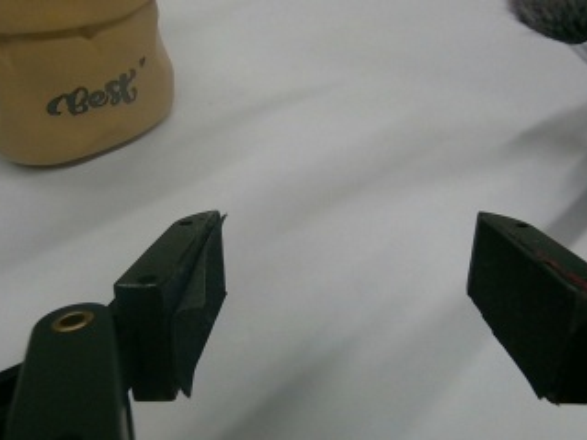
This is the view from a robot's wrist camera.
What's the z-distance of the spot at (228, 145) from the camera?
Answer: I'd estimate 19.0 centimetres.
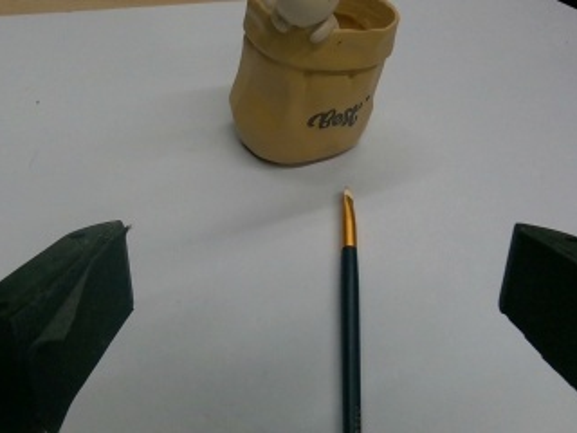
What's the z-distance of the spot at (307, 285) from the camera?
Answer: I'd estimate 17.3 centimetres.
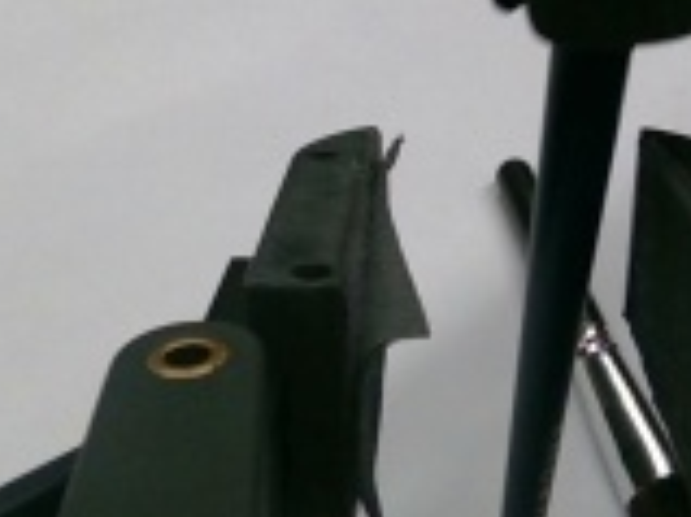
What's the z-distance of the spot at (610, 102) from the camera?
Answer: I'd estimate 8.3 centimetres.
